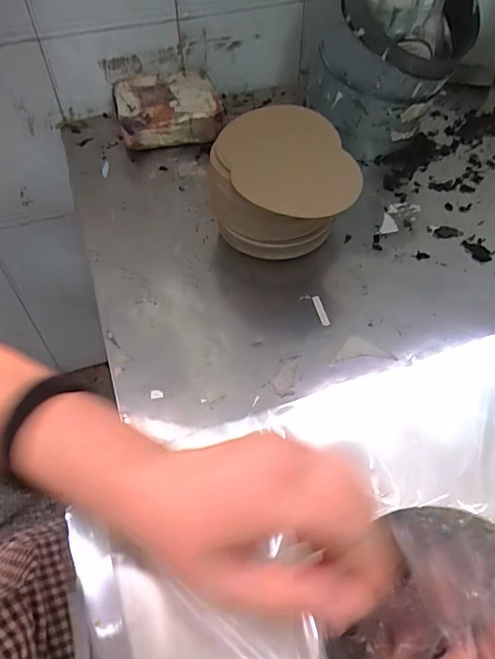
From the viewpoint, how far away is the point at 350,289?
57.2 centimetres

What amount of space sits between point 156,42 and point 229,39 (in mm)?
106

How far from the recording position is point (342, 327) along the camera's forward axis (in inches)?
20.88

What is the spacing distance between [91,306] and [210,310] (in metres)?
0.489

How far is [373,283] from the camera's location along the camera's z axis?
56.7cm

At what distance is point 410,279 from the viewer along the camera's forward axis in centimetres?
57.1

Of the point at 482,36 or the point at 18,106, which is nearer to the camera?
the point at 18,106

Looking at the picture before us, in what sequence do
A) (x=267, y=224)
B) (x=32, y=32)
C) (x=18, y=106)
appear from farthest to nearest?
(x=18, y=106) → (x=32, y=32) → (x=267, y=224)

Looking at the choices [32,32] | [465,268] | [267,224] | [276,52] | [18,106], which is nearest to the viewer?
[267,224]

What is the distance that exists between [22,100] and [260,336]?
512mm

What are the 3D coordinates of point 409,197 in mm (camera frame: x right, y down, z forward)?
(217, -176, 664)

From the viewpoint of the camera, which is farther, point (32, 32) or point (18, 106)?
point (18, 106)

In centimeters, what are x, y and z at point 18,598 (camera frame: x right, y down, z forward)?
(-16.9, 19.9, 36.6)

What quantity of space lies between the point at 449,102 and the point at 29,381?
0.781 meters

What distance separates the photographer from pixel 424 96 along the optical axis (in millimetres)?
642

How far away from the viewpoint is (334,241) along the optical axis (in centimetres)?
60.9

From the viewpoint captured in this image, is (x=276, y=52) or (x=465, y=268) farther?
(x=276, y=52)

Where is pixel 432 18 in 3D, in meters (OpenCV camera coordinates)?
(0.225, -0.379, 0.604)

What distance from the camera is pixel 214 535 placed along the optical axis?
222mm

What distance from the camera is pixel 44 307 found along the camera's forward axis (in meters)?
0.952

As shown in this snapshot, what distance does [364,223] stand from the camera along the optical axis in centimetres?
62.7

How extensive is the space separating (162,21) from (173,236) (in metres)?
0.308

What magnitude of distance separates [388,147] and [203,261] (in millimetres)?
321
